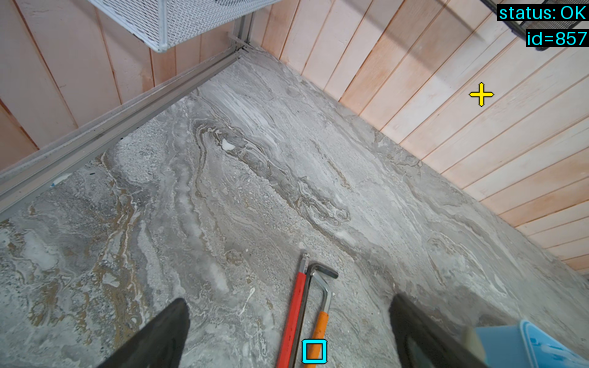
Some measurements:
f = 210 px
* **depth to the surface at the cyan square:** 22.2 cm
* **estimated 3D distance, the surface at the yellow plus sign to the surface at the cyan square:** 57.6 cm
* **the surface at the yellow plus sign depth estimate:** 44.9 cm
